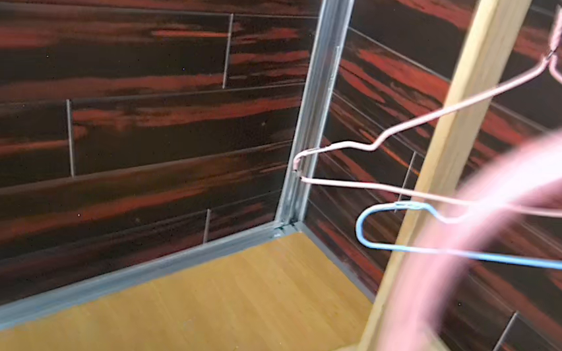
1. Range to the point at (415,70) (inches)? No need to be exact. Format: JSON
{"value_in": 26}
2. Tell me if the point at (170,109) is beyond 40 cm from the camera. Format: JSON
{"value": true}
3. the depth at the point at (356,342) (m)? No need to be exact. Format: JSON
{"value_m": 0.69}
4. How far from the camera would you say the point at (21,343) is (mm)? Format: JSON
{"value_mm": 595}
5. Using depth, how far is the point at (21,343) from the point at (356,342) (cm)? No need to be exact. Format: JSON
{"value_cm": 48}
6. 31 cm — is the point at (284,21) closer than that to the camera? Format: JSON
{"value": false}
